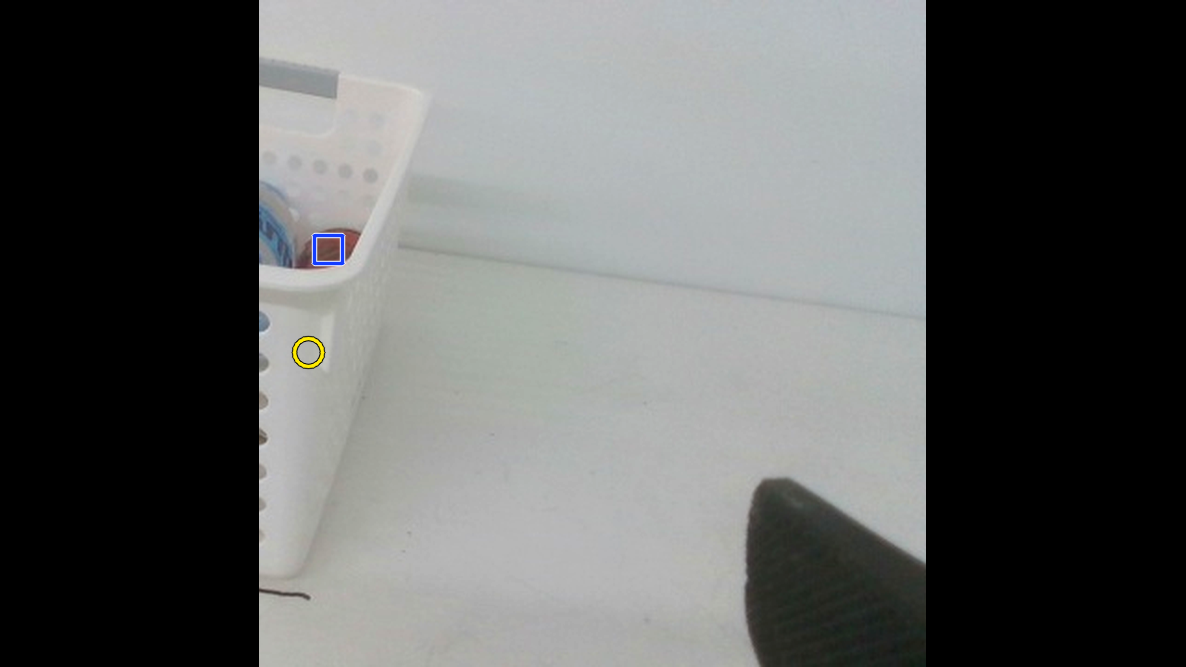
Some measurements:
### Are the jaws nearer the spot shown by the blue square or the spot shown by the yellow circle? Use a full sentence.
For the spot shown by the blue square versus the spot shown by the yellow circle, the item nearer the tool tip is the spot shown by the yellow circle.

